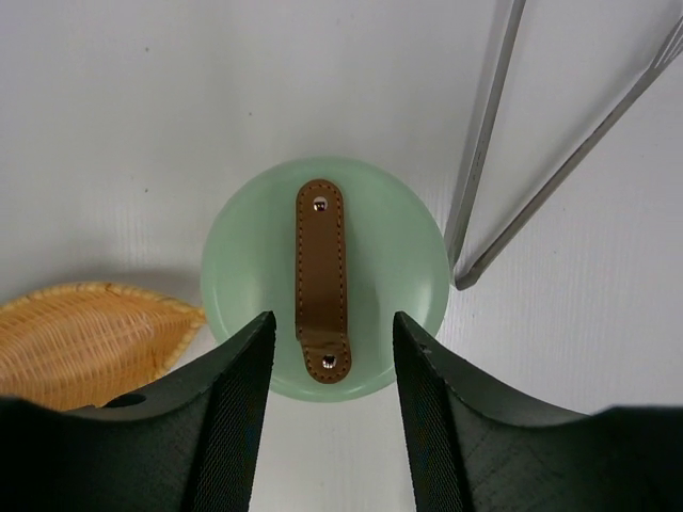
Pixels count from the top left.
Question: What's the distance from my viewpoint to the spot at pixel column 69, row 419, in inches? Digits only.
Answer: 1.6

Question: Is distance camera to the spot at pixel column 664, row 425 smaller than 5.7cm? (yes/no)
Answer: yes

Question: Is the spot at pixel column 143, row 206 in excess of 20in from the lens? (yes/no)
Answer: no

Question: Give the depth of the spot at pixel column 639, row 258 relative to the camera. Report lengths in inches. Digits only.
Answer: 13.3

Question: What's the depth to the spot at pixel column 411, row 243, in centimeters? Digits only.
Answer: 18.0

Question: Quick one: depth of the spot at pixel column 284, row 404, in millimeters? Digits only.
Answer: 351

